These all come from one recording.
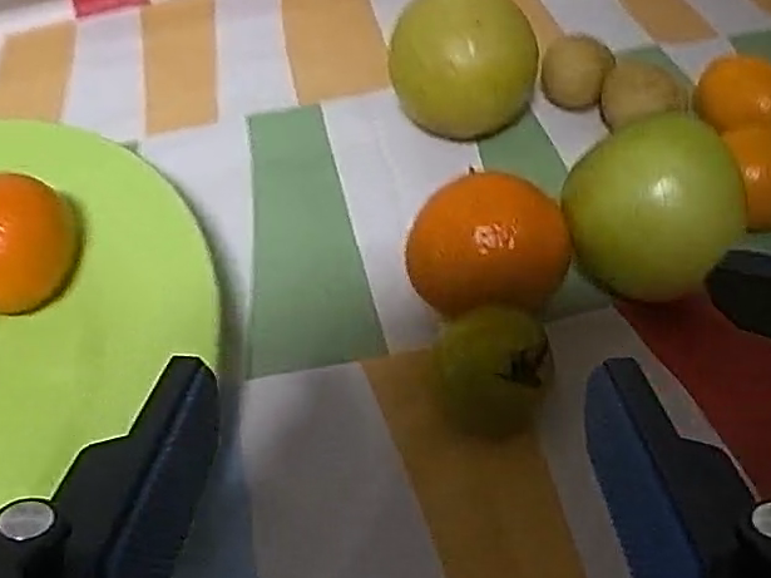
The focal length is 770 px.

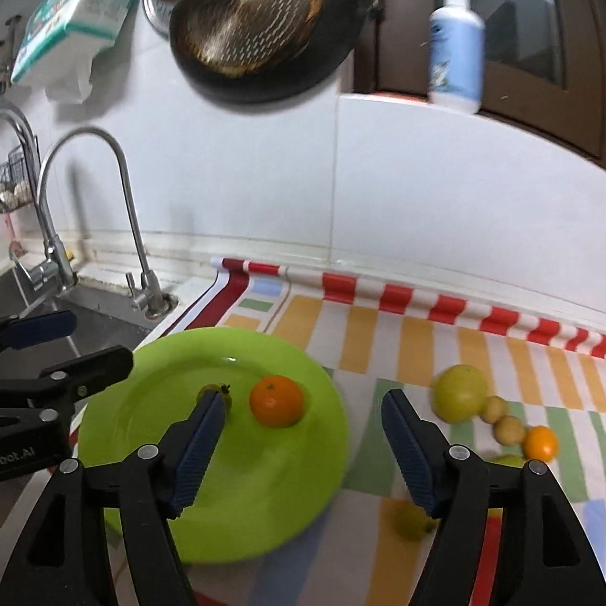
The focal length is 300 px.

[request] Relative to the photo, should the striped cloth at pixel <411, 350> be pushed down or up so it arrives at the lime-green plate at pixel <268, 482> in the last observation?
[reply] down
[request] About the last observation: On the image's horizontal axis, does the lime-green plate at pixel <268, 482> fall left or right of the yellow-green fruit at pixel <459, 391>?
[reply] left
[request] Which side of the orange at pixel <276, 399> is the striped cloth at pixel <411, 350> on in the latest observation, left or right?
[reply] right
